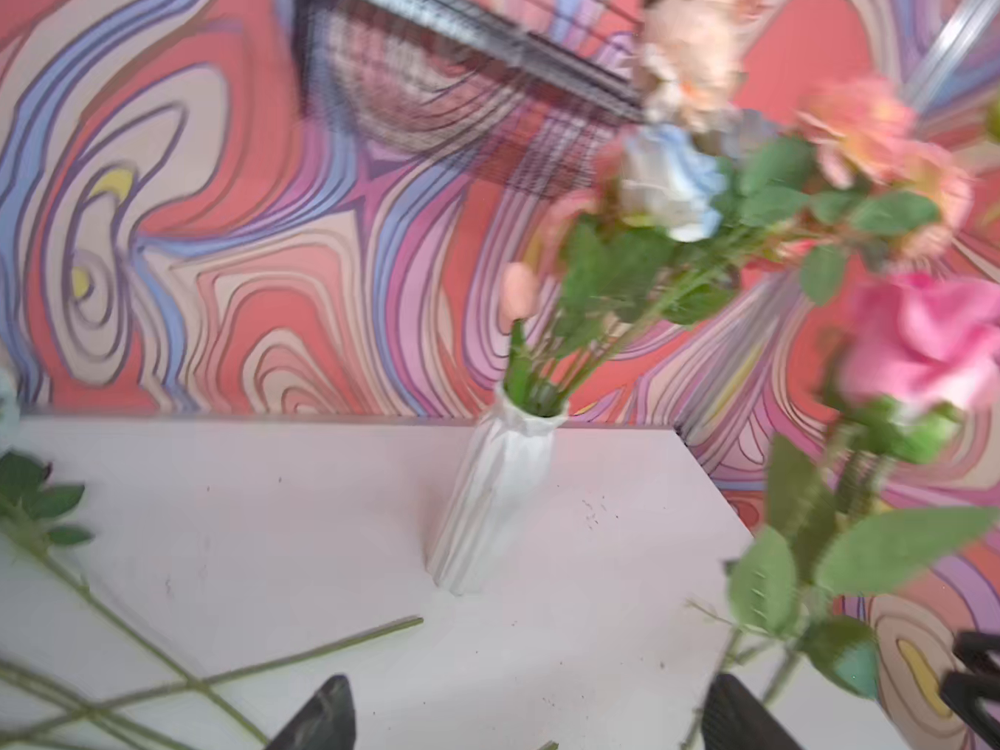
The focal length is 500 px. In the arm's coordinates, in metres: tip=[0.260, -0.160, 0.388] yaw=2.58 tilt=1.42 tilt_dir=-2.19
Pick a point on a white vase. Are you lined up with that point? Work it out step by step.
White vase: pixel (504, 470)
Spot straight below the gripper: below the picture
Gap right in the picture ≈ 0.052 m
Gap up in the picture ≈ 0.283 m
Picture right, in the arm's axes = (cos(yaw), sin(yaw)) = (cos(2.58), sin(2.58)) = (-0.846, 0.533)
Picture up, in the arm's axes = (-sin(yaw), cos(yaw)) = (-0.533, -0.846)
Move = gap right * picture right + gap up * picture up = 0.052 * (-0.846, 0.533) + 0.283 * (-0.533, -0.846) = (-0.195, -0.212) m
Goal = tip + move = (0.260, -0.160) + (-0.195, -0.212) = (0.065, -0.372) m
Length of the move = sqrt((-0.195)^2 + (-0.212)^2) = 0.288 m
Lined up (within 0.02 m)? 0.288 >= 0.02, so no
